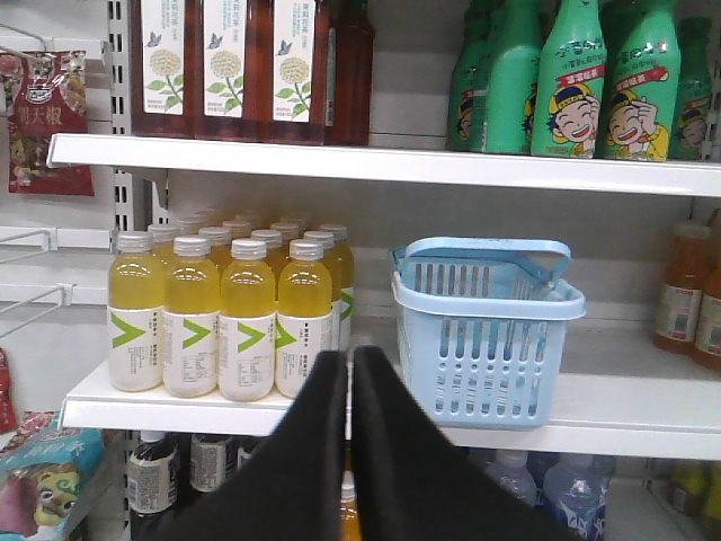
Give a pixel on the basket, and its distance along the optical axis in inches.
column 484, row 366, 22.9 inches

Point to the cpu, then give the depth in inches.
I don't see any cpu in this image.

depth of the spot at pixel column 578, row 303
About 22.0 inches

